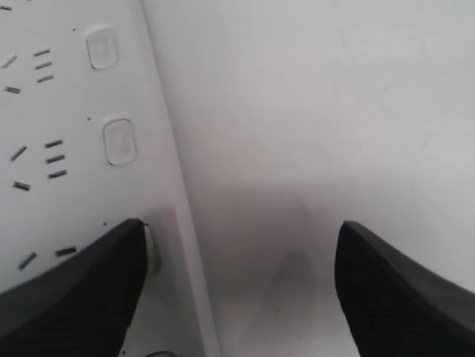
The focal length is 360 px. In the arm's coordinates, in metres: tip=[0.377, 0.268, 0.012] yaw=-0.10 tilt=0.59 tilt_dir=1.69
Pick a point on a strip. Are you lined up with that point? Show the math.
Strip: pixel (75, 111)
Spot straight below the gripper: (249, 261)
Gap right in the image ≈ -0.067 m
Gap up in the image ≈ 0.056 m
Image right, in the arm's axes = (cos(yaw), sin(yaw)) = (cos(-0.10), sin(-0.10)) = (0.995, -0.100)
Image up, in the arm's axes = (-sin(yaw), cos(yaw)) = (0.100, 0.995)
Move = gap right × image right + gap up × image up = -0.067 × (0.995, -0.100) + 0.056 × (0.100, 0.995) = (-0.061, 0.062) m
Target = tip + move = (0.377, 0.268) + (-0.061, 0.062) = (0.316, 0.330) m
Length of the move = √((-0.061)² + 0.062²) = 0.087 m
Lined up (within 0.02 m)? 0.087 ≥ 0.02, so no
